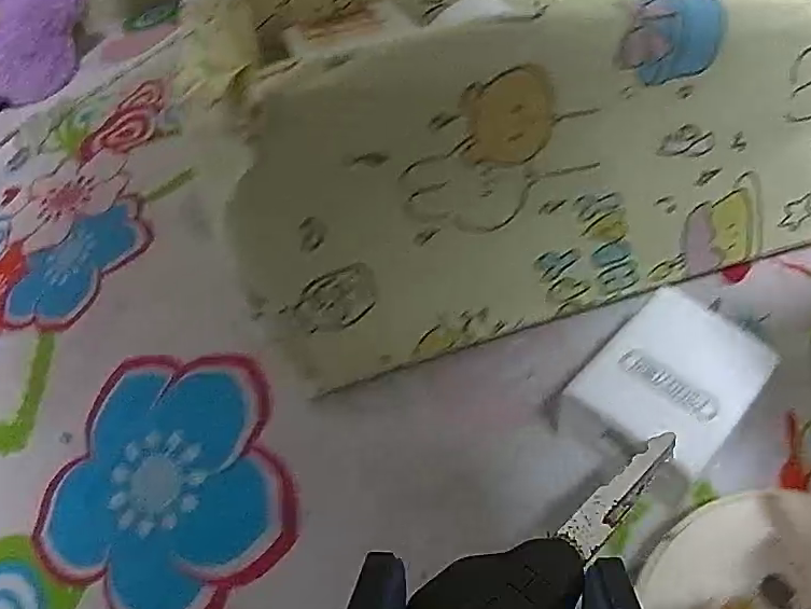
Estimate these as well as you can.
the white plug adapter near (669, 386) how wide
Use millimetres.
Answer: 39
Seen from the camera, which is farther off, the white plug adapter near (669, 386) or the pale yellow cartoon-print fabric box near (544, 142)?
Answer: white plug adapter
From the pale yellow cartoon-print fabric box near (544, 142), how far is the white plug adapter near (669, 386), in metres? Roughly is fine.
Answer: 0.06
